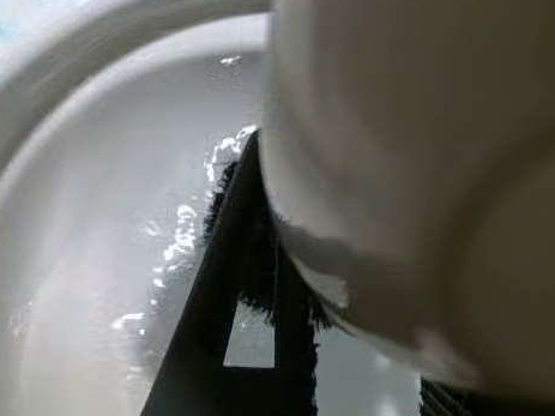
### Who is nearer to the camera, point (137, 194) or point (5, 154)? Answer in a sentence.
Between point (137, 194) and point (5, 154), the one more in the foreground is point (5, 154).

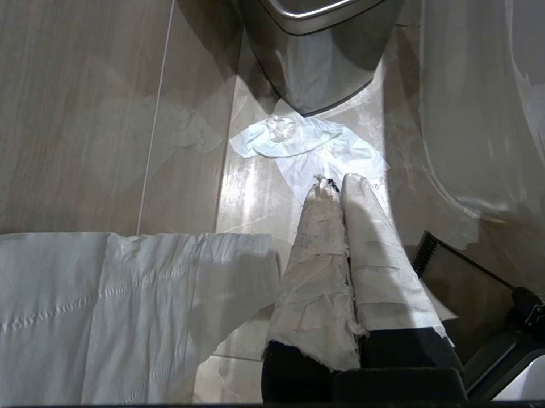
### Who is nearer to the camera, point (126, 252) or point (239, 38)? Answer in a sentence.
Between point (126, 252) and point (239, 38), the one more in the foreground is point (126, 252).

